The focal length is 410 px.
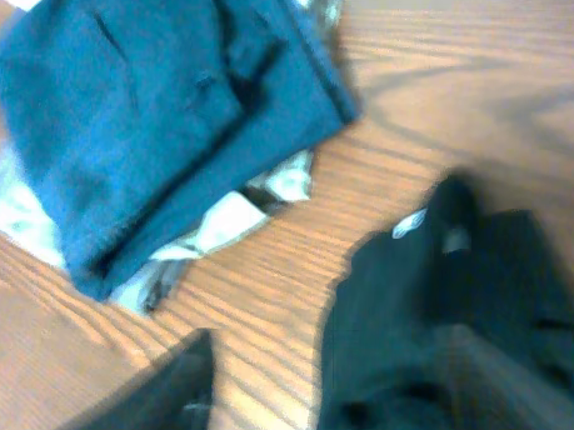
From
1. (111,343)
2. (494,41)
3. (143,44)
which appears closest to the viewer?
(494,41)

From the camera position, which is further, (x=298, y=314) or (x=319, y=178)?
(x=319, y=178)

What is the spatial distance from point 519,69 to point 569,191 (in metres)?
0.09

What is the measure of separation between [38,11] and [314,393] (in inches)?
15.15

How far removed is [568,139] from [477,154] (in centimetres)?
5.2

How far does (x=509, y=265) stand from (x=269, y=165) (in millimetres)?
162

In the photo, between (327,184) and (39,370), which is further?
(39,370)

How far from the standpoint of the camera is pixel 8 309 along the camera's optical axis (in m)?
0.43

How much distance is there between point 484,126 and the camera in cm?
25.0

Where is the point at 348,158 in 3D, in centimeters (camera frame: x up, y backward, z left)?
(4.1, -29.3, -4.5)

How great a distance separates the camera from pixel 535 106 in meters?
0.24

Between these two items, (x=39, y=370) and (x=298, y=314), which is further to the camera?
(x=39, y=370)

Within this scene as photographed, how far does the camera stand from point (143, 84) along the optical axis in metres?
0.30

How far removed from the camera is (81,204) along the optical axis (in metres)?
0.30

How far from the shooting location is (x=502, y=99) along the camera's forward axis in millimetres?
250

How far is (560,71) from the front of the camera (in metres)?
0.24

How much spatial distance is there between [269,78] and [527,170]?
7.12 inches

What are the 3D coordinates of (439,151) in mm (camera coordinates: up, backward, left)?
(42, -260, -101)

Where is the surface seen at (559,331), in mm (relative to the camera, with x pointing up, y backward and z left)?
(-53, -170, -122)

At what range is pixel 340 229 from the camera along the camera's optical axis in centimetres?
27.8

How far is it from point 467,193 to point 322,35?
0.568 ft

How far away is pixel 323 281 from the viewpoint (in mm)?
271

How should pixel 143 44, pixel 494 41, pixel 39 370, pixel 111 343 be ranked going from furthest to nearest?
pixel 39 370, pixel 111 343, pixel 143 44, pixel 494 41
